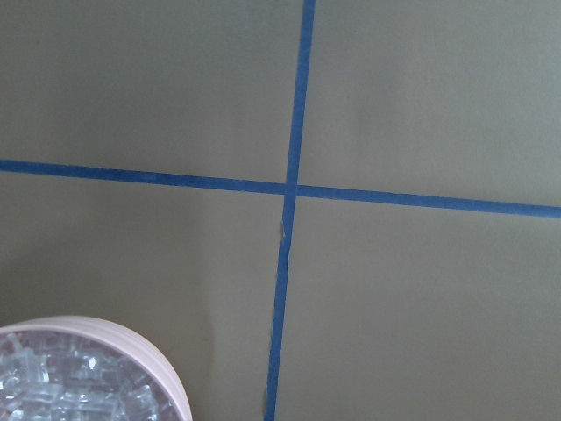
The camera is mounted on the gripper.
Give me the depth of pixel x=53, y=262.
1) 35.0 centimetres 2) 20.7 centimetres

1)

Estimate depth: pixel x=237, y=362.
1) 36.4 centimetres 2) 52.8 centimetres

1)

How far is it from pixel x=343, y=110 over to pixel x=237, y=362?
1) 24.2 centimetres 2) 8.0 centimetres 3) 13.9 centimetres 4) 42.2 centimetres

1)

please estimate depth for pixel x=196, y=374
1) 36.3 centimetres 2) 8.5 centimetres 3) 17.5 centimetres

1)

